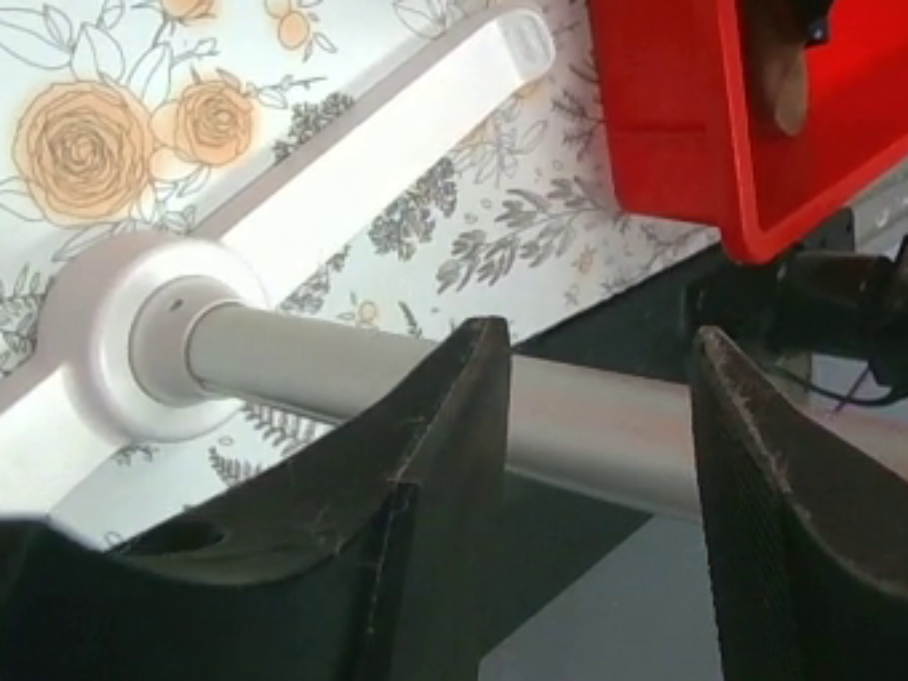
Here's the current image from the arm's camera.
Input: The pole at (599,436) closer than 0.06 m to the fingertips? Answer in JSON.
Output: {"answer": true}
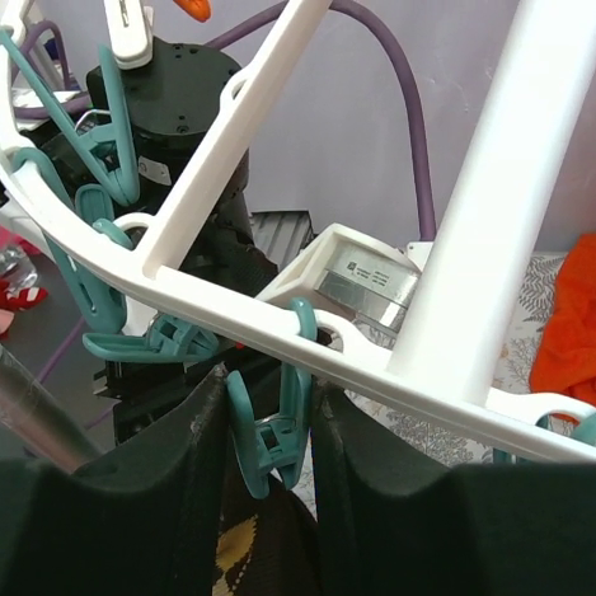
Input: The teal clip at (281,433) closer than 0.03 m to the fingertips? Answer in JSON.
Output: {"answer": true}
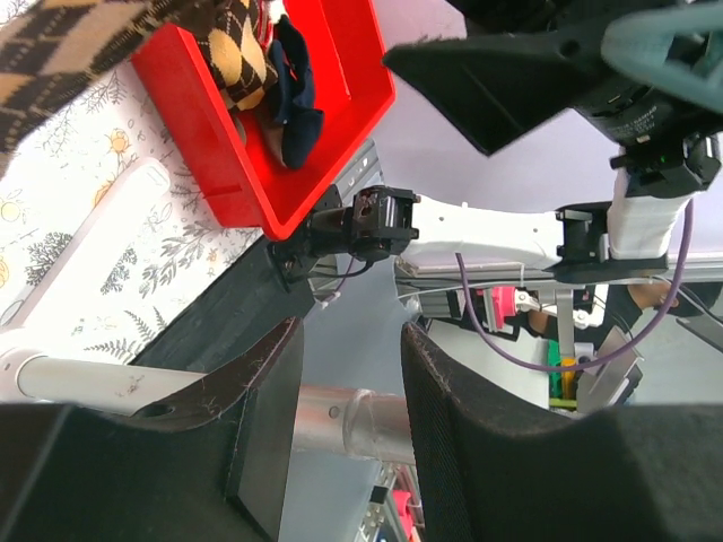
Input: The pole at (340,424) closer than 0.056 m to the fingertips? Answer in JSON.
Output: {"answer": true}
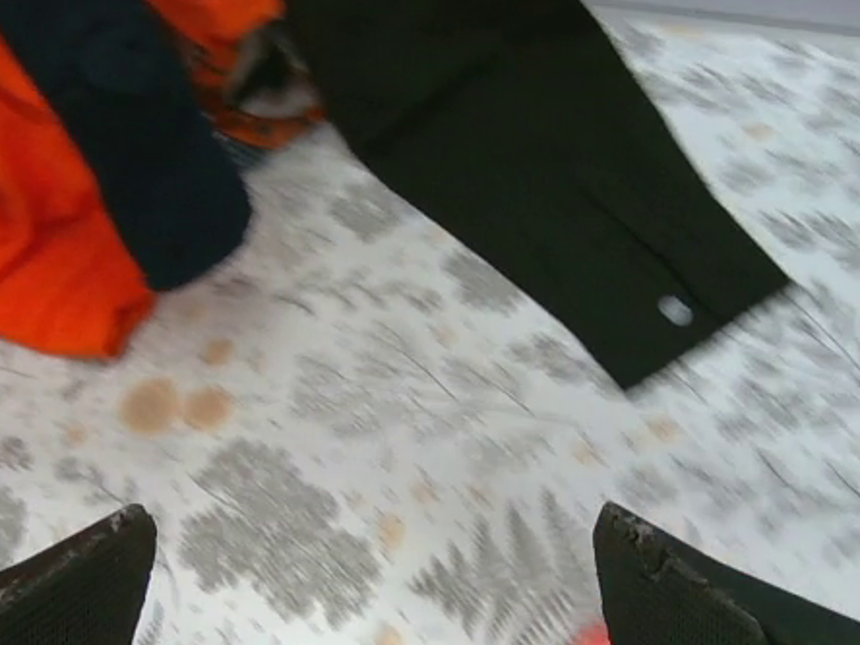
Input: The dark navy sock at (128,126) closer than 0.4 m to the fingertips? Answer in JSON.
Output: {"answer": true}
